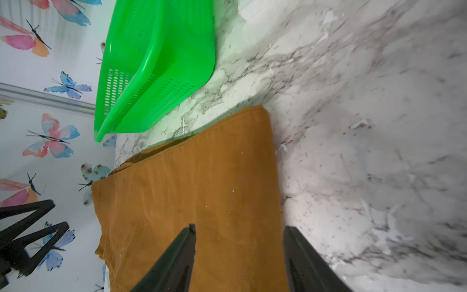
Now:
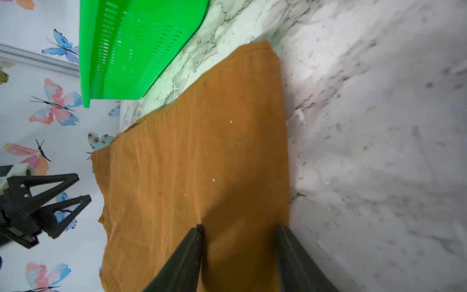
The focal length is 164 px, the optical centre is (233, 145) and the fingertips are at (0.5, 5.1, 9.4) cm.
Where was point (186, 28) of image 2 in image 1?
[198, 83]
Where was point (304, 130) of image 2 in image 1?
[287, 156]
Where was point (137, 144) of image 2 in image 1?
[151, 172]
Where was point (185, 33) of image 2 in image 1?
[196, 86]
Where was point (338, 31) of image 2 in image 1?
[301, 101]
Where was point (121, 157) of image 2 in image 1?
[132, 185]
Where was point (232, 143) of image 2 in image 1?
[244, 166]
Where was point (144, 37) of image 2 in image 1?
[166, 90]
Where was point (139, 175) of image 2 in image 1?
[152, 198]
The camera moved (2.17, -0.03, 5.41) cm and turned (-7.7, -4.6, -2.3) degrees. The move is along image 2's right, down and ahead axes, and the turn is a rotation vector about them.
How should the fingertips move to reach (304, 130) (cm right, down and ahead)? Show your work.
In image 1: (287, 156)
Lens distortion: small
Corrected for the turn = (287, 156) rotated by (7.7, 4.6, 2.3) degrees = (302, 136)
Parallax in y = 136 - 130 = 6 px, too small to triangulate
Depth by eye ≈ 9.1 cm
Right of the camera = (x - centre x) × depth / focal length = (304 - 233) × 9.1 / 164 = 3.9 cm
Down from the camera = (y - centre y) × depth / focal length = (130 - 145) × 9.1 / 164 = -0.8 cm
Offset = (right, down, depth) - fingertips = (3.9, -0.8, 9.1) - (0.5, 5.1, 9.4) = (3.4, -5.9, -0.3) cm
Would the fingertips close on that exact spot? no
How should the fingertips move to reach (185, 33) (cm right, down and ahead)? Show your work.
In image 1: (196, 86)
Lens distortion: small
Corrected for the turn = (196, 86) rotated by (7.7, 4.6, 2.3) degrees = (211, 59)
Parallax in x = 211 - 185 = 26 px
Pixels from centre = 211 - 233 = -22 px
Depth = (focal length × move right - pixels from centre × move ahead) / parallax = (164 × 2.17 - (-22) × 5.41) / 26 = (355.88 - (-119.02)) / 26 = 474.9 / 26 = 18.3 cm
Right of the camera ≈ -5.4 cm
Down from the camera ≈ -11.6 cm
Offset = (right, down, depth) - fingertips = (-5.4, -11.6, 18.3) - (0.5, 5.1, 9.4) = (-5.9, -16.7, 8.9) cm
Would the fingertips close on that exact spot? no
